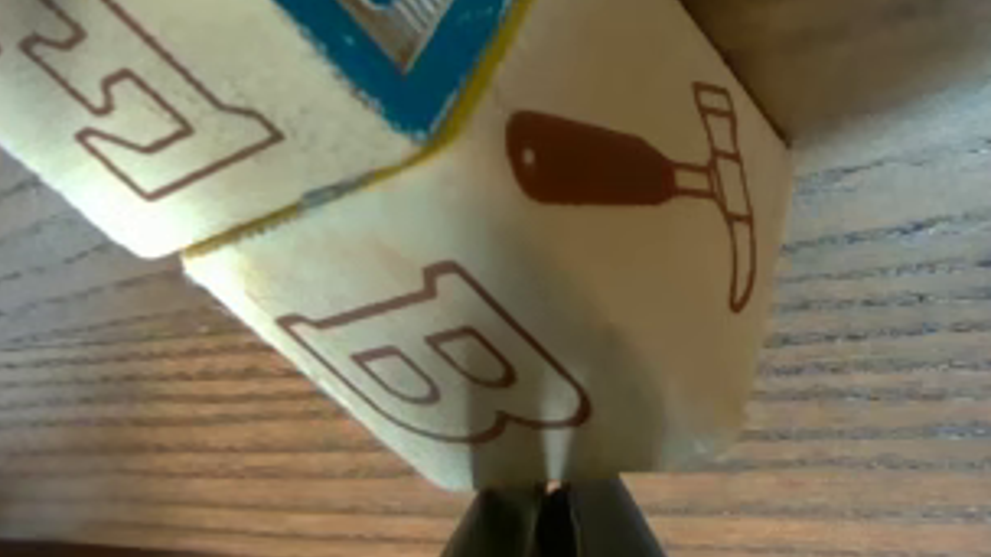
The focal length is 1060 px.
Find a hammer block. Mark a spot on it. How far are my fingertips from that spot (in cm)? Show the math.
Where the fingertips would meet: at (545, 510), depth ≈ 9.5 cm
Hammer block: at (516, 294), depth ≈ 6.9 cm
Forward = object depth − fingertip depth = 6.9 − 9.5 = -2.6 cm
Right of the fingertips ≈ -0.2 cm
Down from the fingertips ≈ -2.4 cm
Total distance = √(forward² + right² + down²) = √((-2.6)² + (-0.2)² + (-2.4)²) = 3.5 cm
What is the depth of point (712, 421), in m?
0.077
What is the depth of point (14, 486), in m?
0.213
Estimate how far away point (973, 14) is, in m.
0.078
